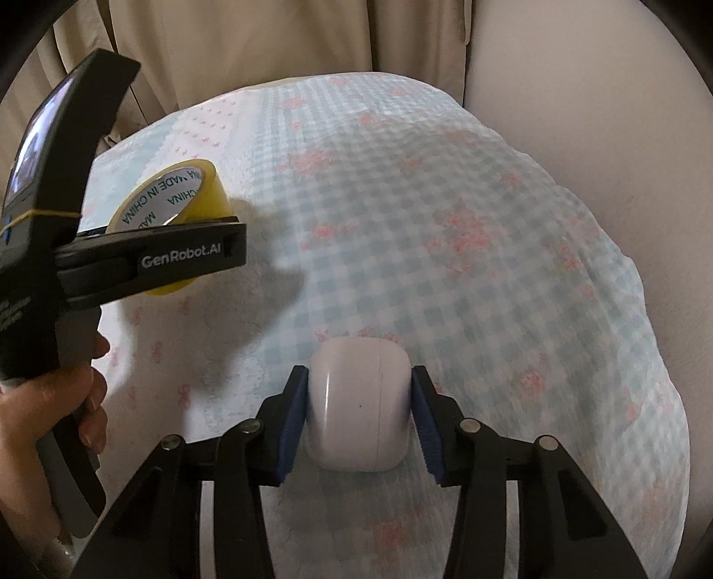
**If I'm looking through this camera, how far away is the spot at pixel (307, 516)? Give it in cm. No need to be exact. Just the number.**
9

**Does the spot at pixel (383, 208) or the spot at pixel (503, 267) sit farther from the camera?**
spot at pixel (383, 208)

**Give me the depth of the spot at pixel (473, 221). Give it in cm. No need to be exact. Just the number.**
17

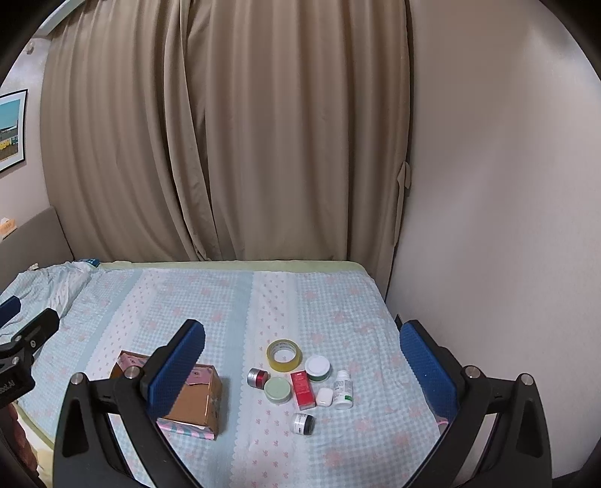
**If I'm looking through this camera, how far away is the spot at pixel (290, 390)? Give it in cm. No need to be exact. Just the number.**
50

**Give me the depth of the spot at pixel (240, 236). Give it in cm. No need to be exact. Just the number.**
108

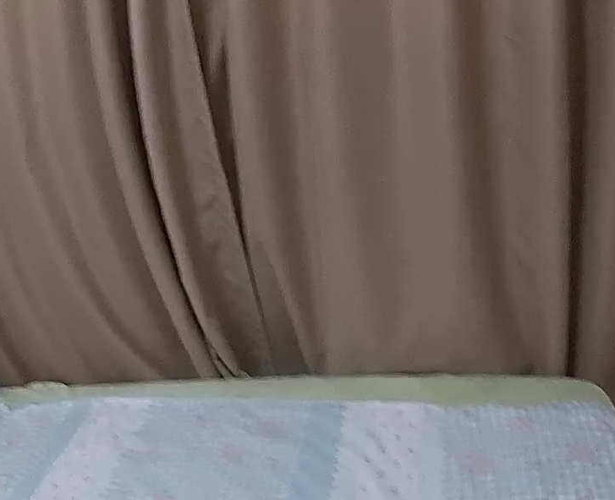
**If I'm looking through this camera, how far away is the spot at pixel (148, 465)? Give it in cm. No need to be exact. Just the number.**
84

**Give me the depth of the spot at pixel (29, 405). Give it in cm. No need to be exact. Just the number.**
113

